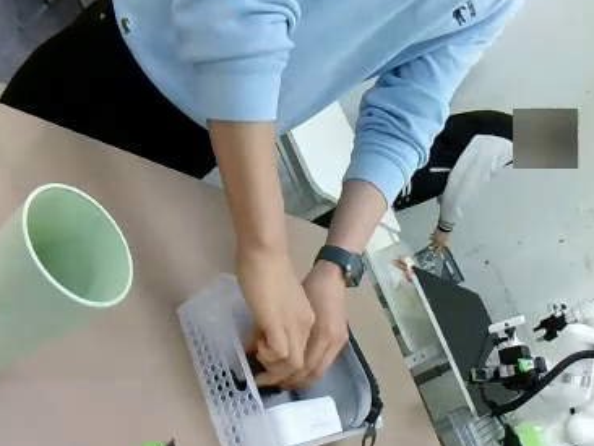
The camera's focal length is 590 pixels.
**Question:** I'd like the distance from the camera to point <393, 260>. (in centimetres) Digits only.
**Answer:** 214.4

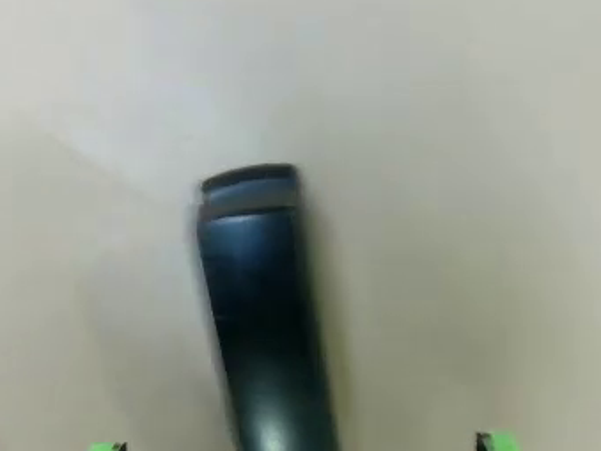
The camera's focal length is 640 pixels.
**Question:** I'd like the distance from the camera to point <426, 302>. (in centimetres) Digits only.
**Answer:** 21.7

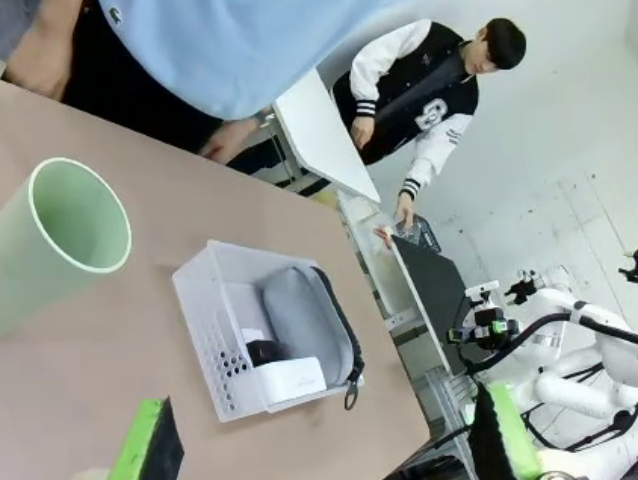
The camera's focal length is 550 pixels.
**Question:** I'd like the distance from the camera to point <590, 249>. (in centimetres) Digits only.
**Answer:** 301.9

